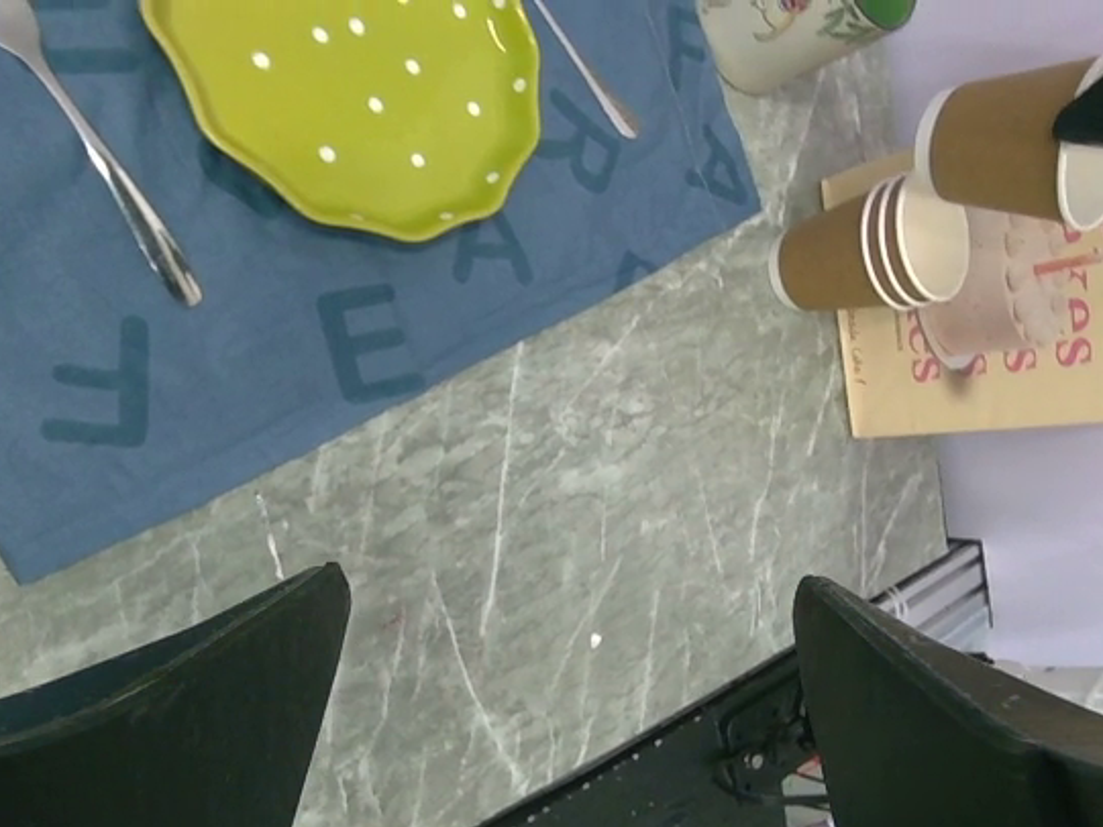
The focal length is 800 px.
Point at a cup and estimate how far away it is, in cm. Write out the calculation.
Pixel: (989, 151)
Opposite edges: (1018, 73), (1029, 215)
Size in the image = √((1029 − 1018)² + (215 − 73)²) = 142 px
Physical size ≈ 7.4 cm
Depth = focal length × physical size ÷ size in the image = 800 × 7.4 ÷ 142 = 41.7 cm
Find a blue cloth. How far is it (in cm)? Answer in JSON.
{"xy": [115, 406], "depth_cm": 33.0}
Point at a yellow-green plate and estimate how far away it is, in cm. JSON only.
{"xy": [386, 113], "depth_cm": 39.9}
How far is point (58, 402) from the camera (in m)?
0.317
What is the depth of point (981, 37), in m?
0.663
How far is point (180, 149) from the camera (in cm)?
34.6
